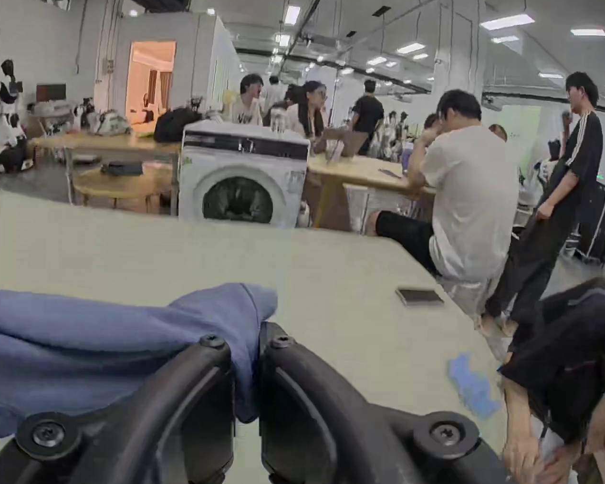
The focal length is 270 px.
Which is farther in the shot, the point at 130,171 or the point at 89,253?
the point at 130,171

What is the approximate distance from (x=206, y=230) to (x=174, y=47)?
19.534ft

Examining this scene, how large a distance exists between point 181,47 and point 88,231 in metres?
5.901

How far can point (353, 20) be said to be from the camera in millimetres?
6510

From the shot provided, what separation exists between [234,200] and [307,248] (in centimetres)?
61.5

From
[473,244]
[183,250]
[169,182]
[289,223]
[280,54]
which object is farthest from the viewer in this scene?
[280,54]

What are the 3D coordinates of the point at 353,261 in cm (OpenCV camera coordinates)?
(15.7, 6.1, 82.9)

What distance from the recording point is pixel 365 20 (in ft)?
21.400

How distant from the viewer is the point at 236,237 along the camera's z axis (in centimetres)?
81.1

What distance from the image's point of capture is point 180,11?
3.972 metres

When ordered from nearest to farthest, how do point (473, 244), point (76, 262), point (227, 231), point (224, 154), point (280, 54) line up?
point (76, 262) < point (227, 231) < point (473, 244) < point (224, 154) < point (280, 54)

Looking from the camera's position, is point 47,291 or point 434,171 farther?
point 434,171

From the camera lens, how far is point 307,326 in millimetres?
538

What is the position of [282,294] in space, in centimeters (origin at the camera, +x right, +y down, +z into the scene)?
(-4.2, 11.9, 61.1)

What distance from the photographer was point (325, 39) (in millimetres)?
6627

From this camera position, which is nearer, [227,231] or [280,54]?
[227,231]

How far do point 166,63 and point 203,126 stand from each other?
19.250 feet

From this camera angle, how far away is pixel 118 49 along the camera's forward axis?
3.990 metres

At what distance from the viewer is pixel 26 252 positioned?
0.438m

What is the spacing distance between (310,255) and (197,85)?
5.750 metres

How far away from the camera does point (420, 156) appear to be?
1.171m

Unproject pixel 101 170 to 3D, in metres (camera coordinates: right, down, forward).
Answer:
(-1.422, -0.486, 1.516)

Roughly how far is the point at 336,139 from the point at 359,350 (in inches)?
42.84
